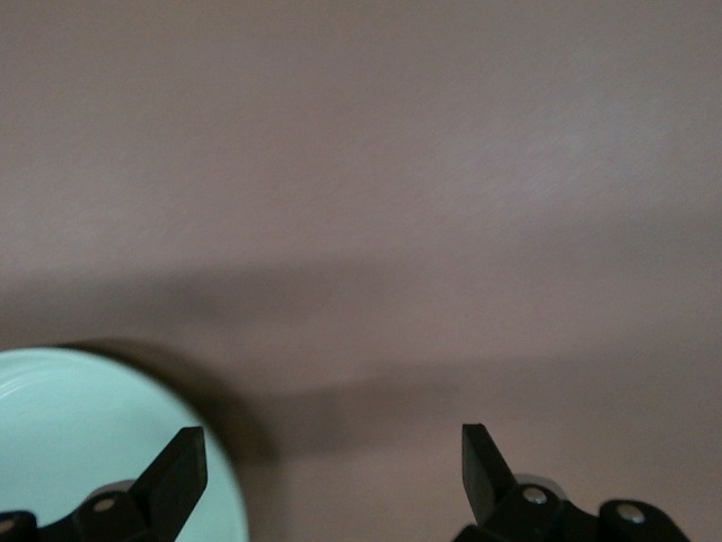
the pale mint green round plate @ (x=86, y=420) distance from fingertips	16.2cm
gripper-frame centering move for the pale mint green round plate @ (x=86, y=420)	14.2cm left; 3.0cm down
